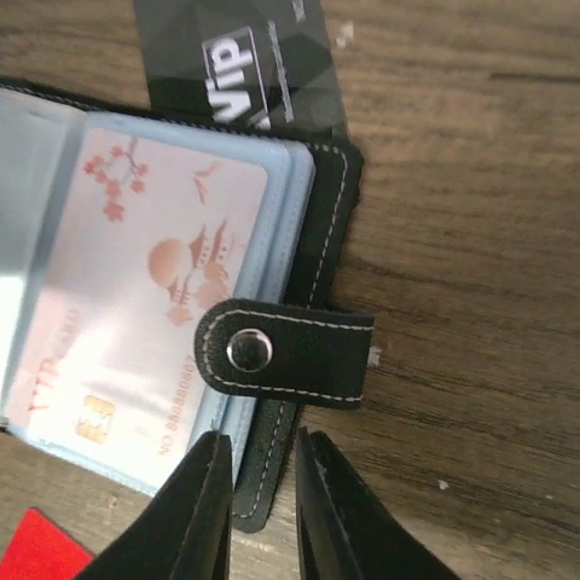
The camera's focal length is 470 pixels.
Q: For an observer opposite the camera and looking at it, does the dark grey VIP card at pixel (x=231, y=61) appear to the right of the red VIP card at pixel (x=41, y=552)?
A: no
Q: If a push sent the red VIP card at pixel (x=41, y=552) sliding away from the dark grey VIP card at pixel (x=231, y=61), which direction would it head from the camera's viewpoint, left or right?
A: left
